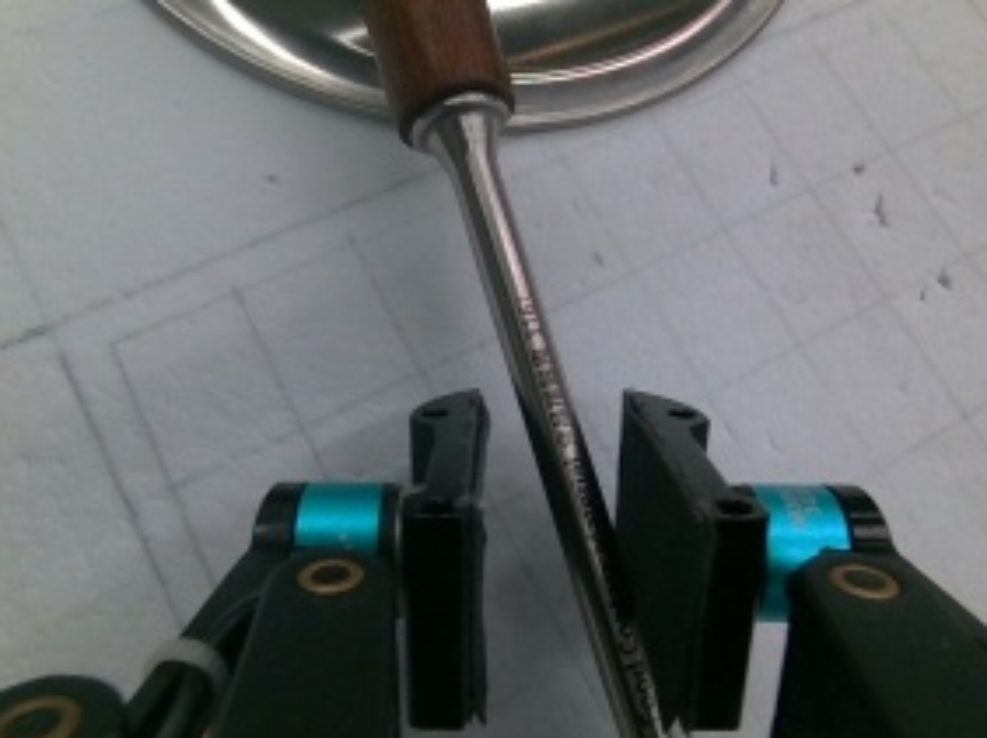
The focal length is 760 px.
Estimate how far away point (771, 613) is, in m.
0.076
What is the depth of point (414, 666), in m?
0.074
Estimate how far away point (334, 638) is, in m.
0.060
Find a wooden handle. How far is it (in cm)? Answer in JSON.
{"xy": [435, 43], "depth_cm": 10.0}
